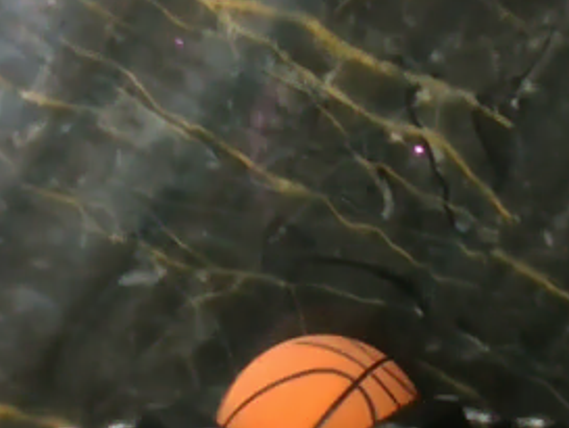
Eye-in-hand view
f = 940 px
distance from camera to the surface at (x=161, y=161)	29.5 cm
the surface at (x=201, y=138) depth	29.4 cm
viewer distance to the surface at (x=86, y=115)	29.7 cm
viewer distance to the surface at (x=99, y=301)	29.8 cm
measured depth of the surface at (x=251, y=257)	29.4 cm
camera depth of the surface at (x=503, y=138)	28.7 cm
